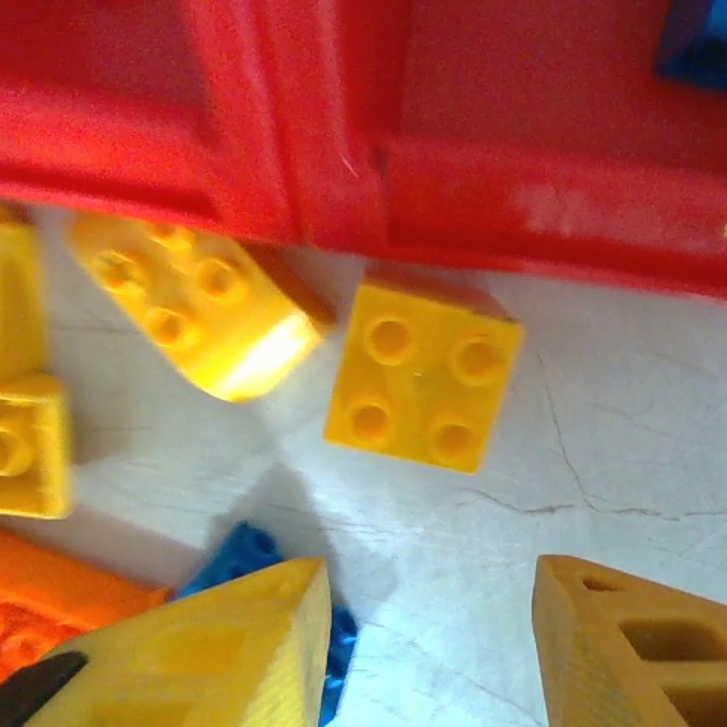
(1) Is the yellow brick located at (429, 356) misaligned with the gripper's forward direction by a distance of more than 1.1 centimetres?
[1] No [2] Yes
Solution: 2
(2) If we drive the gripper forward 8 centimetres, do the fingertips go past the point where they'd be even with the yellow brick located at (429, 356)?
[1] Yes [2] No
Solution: 1
